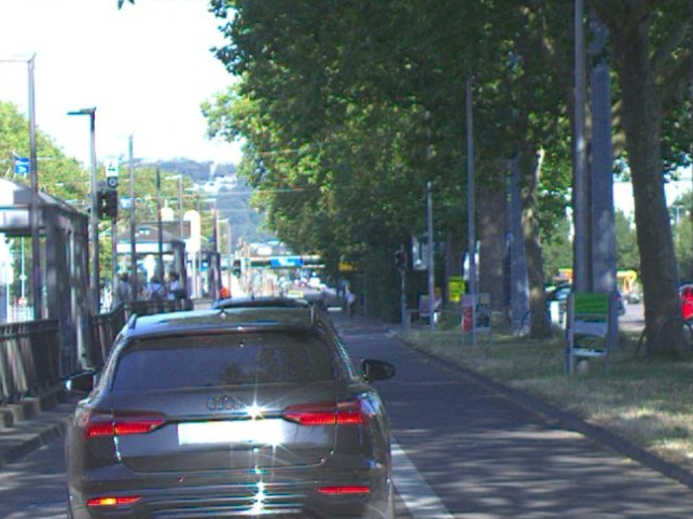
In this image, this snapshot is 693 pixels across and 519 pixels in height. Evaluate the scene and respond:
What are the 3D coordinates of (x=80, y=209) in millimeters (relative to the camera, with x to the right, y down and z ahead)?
(-3809, -709, 52756)

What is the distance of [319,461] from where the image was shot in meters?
19.9

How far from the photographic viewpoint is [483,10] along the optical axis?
2837 inches

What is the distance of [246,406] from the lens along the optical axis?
19.8 m

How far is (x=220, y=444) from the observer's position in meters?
19.9

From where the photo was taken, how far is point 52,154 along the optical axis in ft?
170

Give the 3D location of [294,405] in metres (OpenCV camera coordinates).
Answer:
(-0.28, 0.78, 19.81)

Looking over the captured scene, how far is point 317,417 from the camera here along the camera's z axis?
19.9 m

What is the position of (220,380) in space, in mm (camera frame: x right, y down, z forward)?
(-684, 653, 19960)

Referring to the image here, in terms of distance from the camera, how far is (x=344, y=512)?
65.3ft

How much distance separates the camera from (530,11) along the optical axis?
2977 inches

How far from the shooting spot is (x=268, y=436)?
20.1 metres
